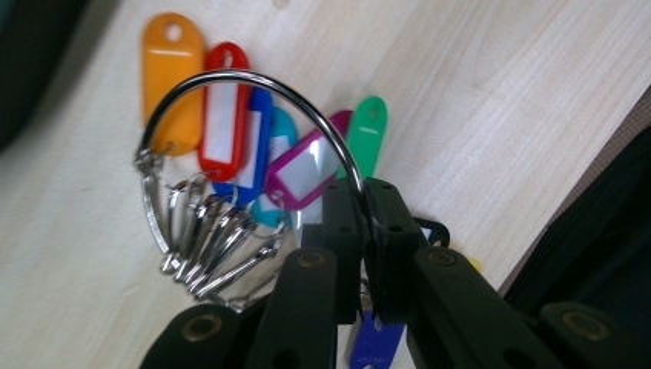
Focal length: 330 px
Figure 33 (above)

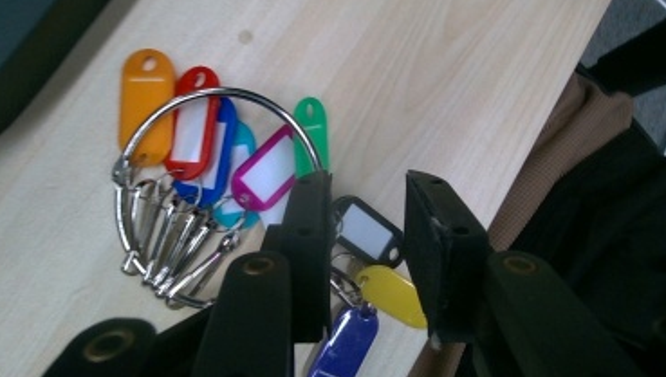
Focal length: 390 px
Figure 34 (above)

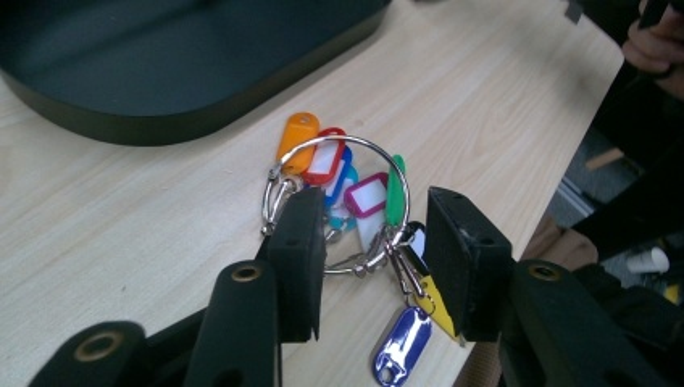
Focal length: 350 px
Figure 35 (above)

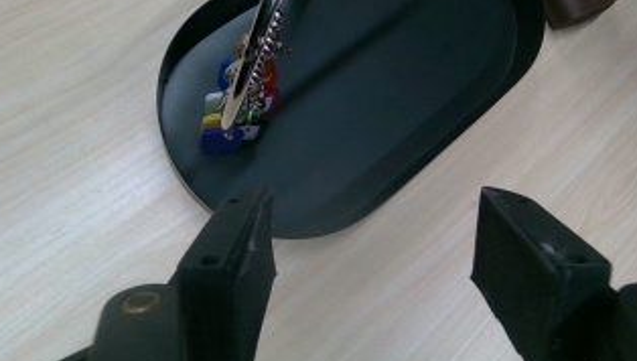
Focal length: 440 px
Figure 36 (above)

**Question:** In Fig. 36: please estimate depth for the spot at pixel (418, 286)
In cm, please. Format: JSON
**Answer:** {"answer_cm": 29.1}

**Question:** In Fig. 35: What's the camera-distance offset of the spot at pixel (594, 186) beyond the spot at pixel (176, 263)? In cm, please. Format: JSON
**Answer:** {"answer_cm": 115.8}

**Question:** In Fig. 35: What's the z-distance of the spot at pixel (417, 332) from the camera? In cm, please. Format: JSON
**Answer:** {"answer_cm": 19.8}

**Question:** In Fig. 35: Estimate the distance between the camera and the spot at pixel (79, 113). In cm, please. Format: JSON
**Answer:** {"answer_cm": 16.7}

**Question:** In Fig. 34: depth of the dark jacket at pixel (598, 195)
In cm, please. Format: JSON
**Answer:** {"answer_cm": 27.1}

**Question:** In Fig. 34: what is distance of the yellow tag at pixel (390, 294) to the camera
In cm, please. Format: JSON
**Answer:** {"answer_cm": 17.9}

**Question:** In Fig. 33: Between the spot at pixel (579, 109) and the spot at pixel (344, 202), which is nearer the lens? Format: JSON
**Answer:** {"answer": "spot at pixel (344, 202)"}

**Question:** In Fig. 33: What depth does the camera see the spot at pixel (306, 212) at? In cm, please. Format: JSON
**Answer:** {"answer_cm": 12.2}

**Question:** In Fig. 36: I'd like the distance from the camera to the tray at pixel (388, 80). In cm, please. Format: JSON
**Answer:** {"answer_cm": 30.7}

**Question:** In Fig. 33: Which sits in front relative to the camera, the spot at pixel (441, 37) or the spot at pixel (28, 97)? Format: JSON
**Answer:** {"answer": "spot at pixel (28, 97)"}

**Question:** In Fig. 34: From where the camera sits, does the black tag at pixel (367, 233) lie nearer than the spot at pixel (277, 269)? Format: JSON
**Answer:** {"answer": false}

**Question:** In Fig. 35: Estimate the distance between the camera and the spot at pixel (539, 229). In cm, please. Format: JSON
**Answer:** {"answer_cm": 34.9}

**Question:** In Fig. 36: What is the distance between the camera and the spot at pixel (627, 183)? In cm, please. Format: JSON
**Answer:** {"answer_cm": 35.7}

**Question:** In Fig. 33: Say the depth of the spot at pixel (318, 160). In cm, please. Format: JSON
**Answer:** {"answer_cm": 12.0}

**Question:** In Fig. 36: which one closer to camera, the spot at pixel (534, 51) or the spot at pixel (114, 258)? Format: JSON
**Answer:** {"answer": "spot at pixel (114, 258)"}

